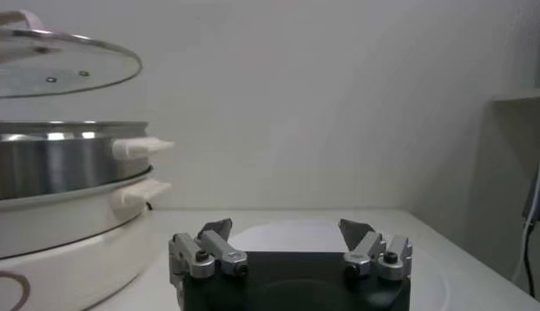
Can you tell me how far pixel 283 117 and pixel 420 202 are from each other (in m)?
0.405

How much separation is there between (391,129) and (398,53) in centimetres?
17.4

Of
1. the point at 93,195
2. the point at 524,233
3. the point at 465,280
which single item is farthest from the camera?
the point at 524,233

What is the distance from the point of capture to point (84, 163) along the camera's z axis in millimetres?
309

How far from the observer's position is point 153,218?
0.651 meters

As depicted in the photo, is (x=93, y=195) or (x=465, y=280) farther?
(x=465, y=280)

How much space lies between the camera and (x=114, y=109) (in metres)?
0.689

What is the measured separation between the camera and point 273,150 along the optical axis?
68.9cm

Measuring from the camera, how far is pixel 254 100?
673mm

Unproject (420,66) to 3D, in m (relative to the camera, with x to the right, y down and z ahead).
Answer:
(0.351, -0.207, 0.656)

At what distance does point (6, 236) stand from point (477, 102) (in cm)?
87.0

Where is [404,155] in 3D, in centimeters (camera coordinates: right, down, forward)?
(32.7, -0.1, 68.8)

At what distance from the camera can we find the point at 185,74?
2.215 ft

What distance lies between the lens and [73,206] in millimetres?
304

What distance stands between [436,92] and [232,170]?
1.709ft

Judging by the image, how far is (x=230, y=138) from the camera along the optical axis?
27.06 inches

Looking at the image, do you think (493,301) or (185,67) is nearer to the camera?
(493,301)

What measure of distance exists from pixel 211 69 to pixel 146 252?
16.97 inches

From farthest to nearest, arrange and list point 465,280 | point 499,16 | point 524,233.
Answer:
1. point 499,16
2. point 524,233
3. point 465,280

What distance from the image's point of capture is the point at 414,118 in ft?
2.214

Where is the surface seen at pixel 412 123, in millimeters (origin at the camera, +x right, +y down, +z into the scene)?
(343, -76, 677)

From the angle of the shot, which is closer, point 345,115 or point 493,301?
point 493,301

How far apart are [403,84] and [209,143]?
0.480 meters
